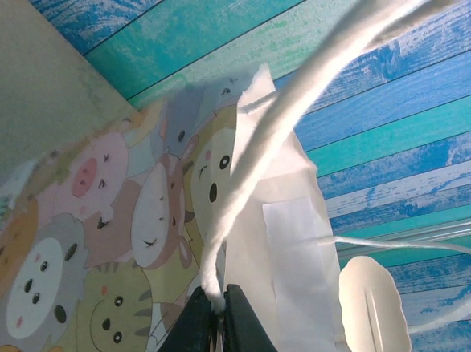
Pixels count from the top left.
Question: Identify whether the paper bag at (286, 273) is left or right of the gripper in the image.
Answer: Right.

